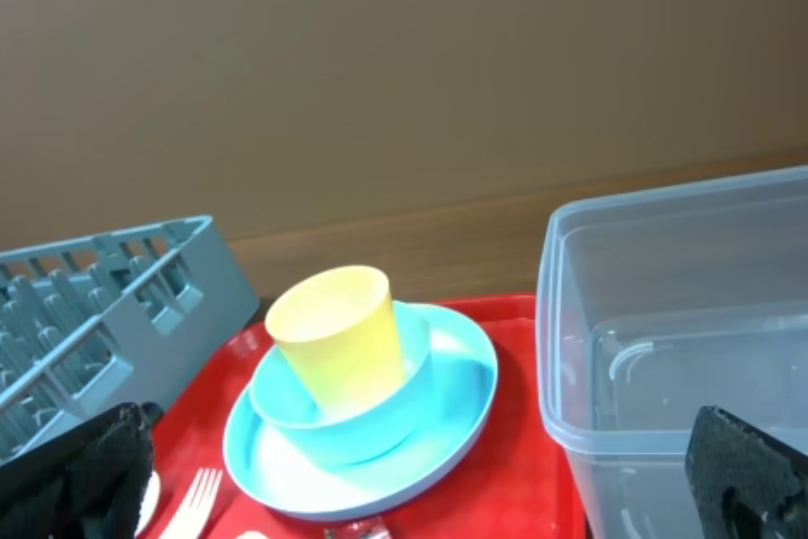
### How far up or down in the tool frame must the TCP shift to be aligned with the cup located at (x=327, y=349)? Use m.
The gripper's vertical error to the cup located at (x=327, y=349), expressed in its own frame, is 0.119 metres down.

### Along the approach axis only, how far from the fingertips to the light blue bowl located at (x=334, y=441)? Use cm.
15.9 centimetres or so.

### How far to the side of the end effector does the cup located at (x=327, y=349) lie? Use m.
Should be 0.052 metres left.

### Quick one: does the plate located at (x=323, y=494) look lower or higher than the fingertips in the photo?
The plate located at (x=323, y=494) is lower in the photo.

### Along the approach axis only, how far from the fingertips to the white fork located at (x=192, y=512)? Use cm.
Still 16.0 centimetres.

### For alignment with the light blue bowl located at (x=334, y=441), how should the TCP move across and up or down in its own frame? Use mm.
Move the gripper 48 millimetres left and 165 millimetres down.

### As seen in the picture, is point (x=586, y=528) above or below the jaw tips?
Point (x=586, y=528) appears below the jaw tips in the picture.

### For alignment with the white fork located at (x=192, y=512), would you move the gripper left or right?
It's left for the white fork located at (x=192, y=512).

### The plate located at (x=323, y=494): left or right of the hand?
I'd say left.

